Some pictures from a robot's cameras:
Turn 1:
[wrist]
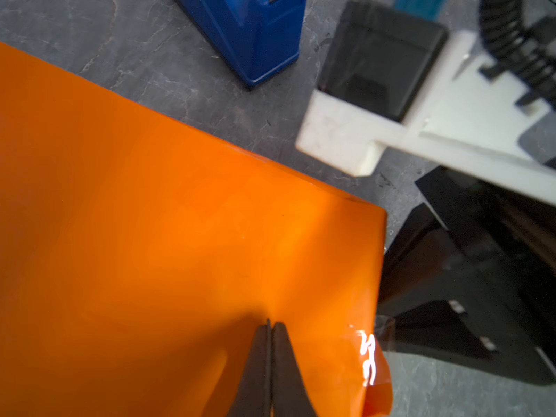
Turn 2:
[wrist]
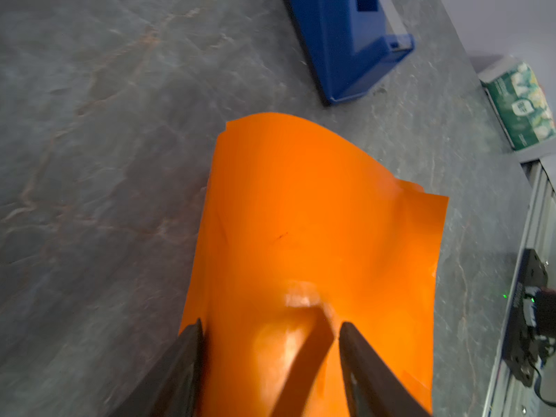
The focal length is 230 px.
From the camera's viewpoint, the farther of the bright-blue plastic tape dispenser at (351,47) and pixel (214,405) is the bright-blue plastic tape dispenser at (351,47).
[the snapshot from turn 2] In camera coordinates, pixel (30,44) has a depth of thirteen centimetres.
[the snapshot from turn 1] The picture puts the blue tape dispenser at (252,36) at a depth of sixteen centimetres.
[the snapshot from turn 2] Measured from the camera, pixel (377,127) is twenty-seven centimetres away.
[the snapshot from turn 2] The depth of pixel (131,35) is fifteen centimetres.
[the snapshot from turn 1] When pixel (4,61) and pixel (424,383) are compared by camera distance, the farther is pixel (424,383).
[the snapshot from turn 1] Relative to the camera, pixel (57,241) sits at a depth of nine centimetres.
